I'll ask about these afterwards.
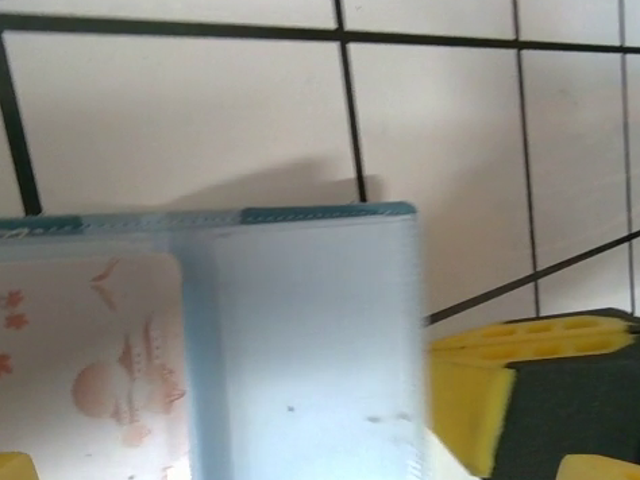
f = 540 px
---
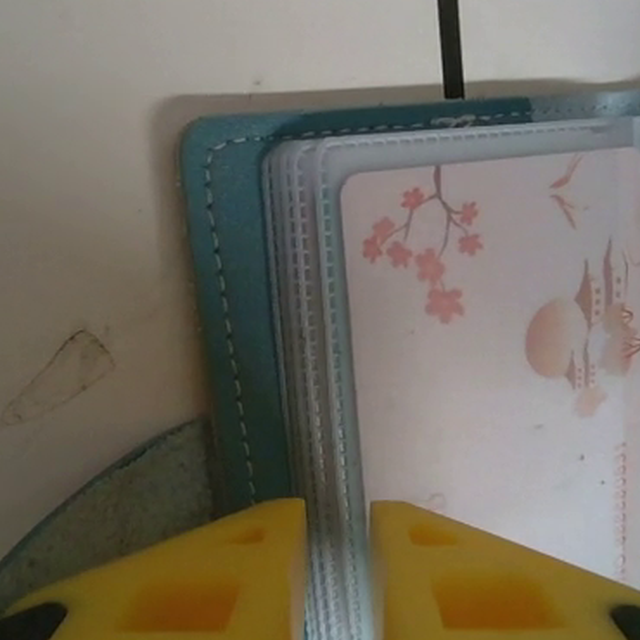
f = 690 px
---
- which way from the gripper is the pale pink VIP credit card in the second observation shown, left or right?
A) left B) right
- B)
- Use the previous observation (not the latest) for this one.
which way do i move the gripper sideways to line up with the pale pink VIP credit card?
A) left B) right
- A)
